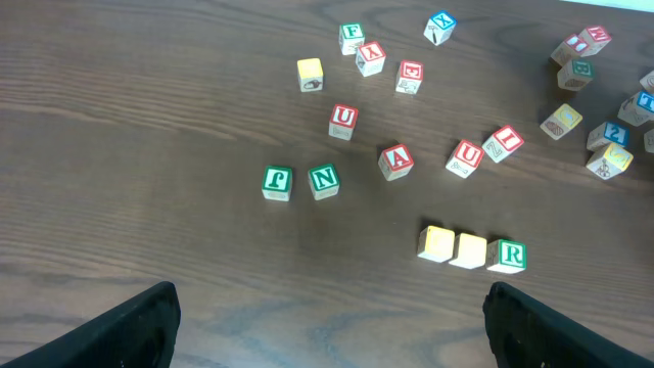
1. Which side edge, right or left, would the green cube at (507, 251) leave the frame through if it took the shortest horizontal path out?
Right
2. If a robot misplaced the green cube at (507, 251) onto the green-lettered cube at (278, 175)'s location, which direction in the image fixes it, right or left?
Right
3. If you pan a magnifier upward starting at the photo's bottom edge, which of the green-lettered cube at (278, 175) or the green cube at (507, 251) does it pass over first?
The green cube
